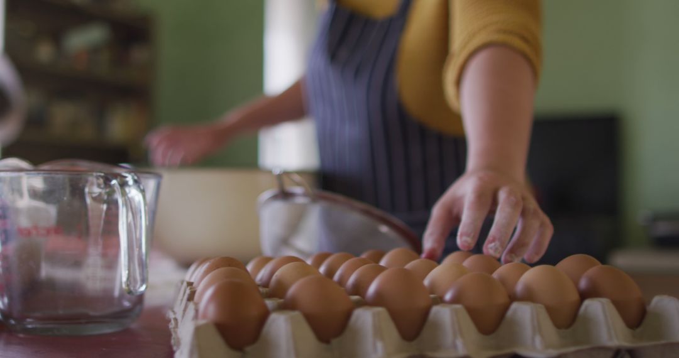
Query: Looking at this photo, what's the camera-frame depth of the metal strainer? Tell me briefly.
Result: 1017 millimeters, roughly.
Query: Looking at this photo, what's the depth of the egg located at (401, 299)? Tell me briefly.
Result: 652 millimeters, roughly.
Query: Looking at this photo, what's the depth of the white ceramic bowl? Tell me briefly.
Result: 1234 millimeters, roughly.
